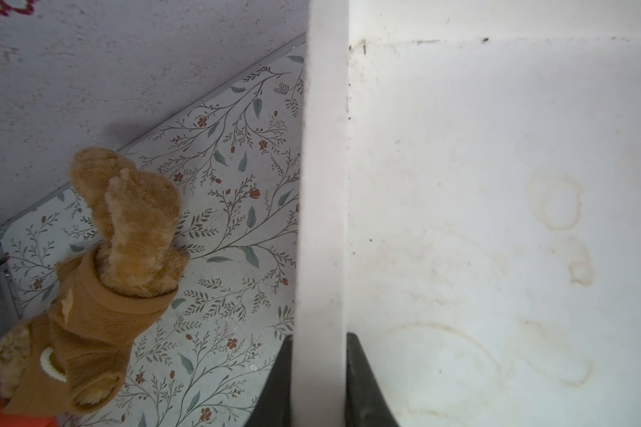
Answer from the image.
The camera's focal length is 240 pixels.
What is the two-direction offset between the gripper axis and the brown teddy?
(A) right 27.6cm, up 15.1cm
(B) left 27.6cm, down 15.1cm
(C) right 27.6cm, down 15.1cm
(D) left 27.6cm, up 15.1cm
(B)
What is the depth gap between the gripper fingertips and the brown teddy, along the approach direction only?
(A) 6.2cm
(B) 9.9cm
(B)
